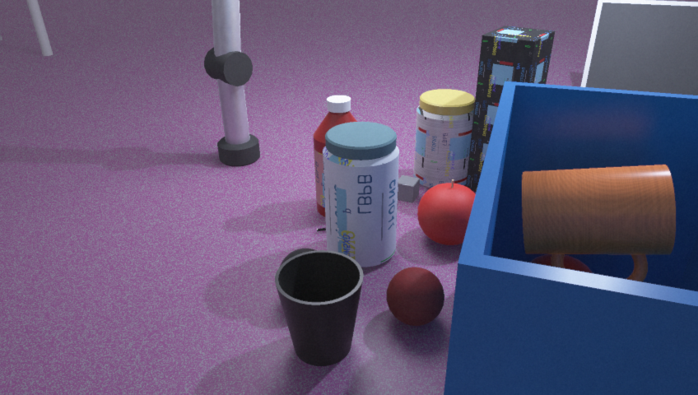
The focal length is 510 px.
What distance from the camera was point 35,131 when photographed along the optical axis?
3.258 ft

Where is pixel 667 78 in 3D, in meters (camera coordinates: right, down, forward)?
(0.637, -0.238, 1.020)

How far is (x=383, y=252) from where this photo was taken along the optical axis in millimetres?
581

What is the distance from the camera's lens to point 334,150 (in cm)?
52.8

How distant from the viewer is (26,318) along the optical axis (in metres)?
0.52

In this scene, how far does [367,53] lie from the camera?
1.52 metres

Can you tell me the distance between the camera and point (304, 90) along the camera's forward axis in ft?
3.94

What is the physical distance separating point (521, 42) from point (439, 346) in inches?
15.01

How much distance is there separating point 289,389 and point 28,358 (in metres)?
0.25

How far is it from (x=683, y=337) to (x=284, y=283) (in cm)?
31.9

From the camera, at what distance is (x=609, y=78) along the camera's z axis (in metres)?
1.06

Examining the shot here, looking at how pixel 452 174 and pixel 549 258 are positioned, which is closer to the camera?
pixel 549 258

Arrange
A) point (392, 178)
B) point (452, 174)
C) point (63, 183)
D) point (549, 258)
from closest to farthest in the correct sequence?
point (549, 258), point (392, 178), point (452, 174), point (63, 183)

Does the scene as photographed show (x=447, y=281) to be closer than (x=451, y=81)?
Yes

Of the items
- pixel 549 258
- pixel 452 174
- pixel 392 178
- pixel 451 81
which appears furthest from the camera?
pixel 451 81

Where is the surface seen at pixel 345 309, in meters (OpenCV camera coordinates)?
(-0.003, 0.094, 0.427)

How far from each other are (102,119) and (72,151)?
0.16m

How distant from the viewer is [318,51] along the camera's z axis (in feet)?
5.10

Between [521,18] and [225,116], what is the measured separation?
1586 mm

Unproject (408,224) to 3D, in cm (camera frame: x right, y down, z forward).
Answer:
(7.9, 3.5, 67.3)

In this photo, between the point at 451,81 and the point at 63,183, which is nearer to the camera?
the point at 63,183

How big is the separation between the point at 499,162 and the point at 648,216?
14.9 cm

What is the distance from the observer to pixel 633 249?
15.73 inches
